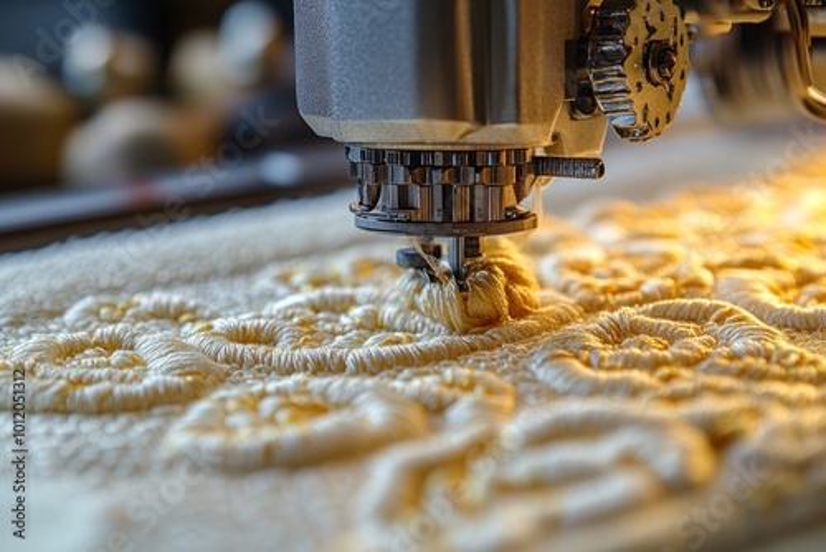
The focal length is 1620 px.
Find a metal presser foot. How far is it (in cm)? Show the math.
Position in the image: (435, 250)
Endpoints: (397, 258), (483, 252)
Apparent size = √((483 − 397)² + (258 − 252)²) = 86 px
Actual size ≈ 1.5 cm
Distance = focal length × actual size ÷ apparent size = 1620 × 1.5 ÷ 86 = 28.3 cm
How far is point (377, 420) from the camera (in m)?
0.248
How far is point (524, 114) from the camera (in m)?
0.265
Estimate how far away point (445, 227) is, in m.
0.273
